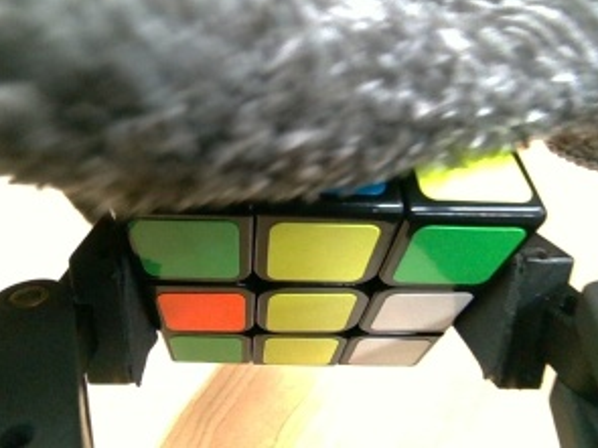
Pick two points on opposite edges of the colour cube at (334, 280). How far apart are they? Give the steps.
True size ≈ 6.6 cm
Endpoints: (156, 311), (515, 249)
Size in pixels = √((515 − 156)² + (311 − 249)²) = 364 px
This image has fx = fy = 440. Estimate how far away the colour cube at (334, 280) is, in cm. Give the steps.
Depth = focal length × true size / size in pixels = 440 × 6.6 / 364 = 8.0 cm
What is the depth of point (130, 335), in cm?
7.8
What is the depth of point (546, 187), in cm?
26.5
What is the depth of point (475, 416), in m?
0.18
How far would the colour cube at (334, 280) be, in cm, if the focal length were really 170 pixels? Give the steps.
Depth = focal length × true size / size in pixels = 170 × 6.6 / 364 = 3.1 cm
